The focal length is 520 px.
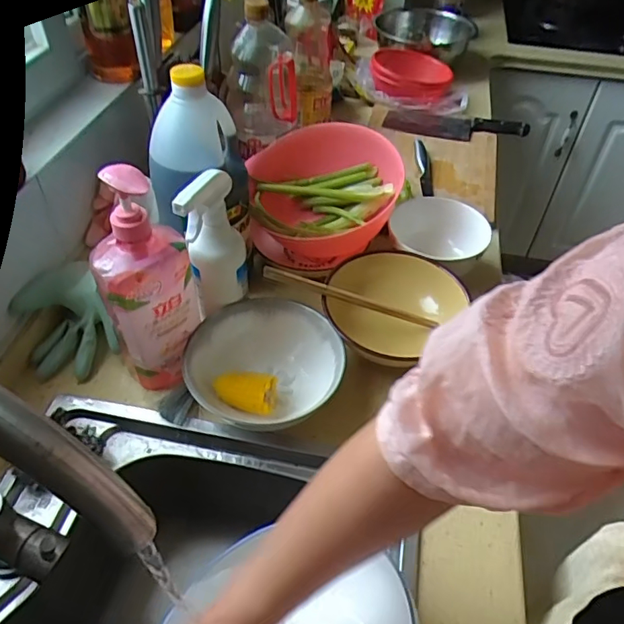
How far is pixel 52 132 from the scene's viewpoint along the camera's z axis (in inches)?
24.51

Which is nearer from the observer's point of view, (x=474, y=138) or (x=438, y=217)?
(x=438, y=217)

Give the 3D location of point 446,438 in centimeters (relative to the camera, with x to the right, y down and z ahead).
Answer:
(7.5, 7.0, 29.2)

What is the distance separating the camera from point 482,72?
3.688 ft

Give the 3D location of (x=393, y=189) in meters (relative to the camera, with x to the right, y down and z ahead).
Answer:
(0.109, -0.163, 0.698)

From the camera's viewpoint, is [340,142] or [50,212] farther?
[340,142]

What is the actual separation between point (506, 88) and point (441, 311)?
78.8cm

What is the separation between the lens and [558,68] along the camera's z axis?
109.9 cm

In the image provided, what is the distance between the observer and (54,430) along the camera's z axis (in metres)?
0.226

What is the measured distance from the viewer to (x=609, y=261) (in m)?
0.230

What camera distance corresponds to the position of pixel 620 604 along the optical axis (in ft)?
1.212

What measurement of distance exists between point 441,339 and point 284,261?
18.38 inches

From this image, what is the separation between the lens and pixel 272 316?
62.1 centimetres

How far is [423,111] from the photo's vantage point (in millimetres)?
941

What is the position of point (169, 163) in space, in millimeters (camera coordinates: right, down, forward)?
(-152, -159, 556)

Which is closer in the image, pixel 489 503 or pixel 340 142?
pixel 489 503

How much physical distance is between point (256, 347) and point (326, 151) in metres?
0.288

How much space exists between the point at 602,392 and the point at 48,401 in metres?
0.565

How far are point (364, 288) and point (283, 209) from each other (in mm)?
215

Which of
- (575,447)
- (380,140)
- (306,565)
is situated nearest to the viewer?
(575,447)

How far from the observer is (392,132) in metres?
0.882

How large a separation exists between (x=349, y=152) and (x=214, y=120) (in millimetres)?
211

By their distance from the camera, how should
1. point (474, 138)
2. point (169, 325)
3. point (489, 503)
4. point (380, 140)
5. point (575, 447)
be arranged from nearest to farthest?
point (575, 447)
point (489, 503)
point (169, 325)
point (380, 140)
point (474, 138)
